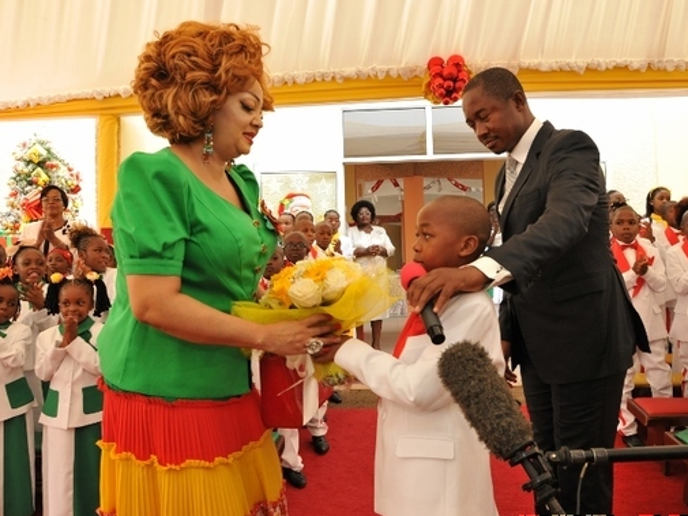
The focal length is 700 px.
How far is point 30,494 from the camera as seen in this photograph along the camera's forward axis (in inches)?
149

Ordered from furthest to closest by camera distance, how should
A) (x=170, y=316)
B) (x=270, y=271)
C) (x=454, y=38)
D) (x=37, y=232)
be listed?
1. (x=454, y=38)
2. (x=37, y=232)
3. (x=270, y=271)
4. (x=170, y=316)

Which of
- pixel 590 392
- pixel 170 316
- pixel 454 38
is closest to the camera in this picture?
pixel 170 316

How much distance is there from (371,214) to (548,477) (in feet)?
26.2

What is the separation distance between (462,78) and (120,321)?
20.0ft

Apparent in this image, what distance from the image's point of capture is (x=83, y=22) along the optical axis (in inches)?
286

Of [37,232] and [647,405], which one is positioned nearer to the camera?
[647,405]

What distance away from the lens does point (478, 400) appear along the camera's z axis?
1.24 m

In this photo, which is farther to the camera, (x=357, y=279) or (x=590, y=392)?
(x=590, y=392)

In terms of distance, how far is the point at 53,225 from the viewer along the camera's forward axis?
18.1 ft

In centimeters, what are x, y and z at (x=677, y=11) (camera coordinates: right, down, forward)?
(342, -252, 715)

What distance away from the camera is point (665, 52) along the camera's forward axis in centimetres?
733

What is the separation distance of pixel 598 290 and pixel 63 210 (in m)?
4.65

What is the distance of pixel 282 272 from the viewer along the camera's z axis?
1.75 metres

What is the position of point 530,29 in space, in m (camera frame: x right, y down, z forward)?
(1.94, -2.37, 7.26)

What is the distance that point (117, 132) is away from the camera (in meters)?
7.69

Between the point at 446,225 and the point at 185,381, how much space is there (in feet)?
2.76

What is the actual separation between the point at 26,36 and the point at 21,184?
169 centimetres

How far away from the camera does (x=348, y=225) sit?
11358 mm

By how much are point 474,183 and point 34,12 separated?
748 cm

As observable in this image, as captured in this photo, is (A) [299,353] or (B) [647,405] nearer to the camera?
(A) [299,353]

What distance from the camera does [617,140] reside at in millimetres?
10716

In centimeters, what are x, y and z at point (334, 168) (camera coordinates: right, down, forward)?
(-15, -143, 1122)
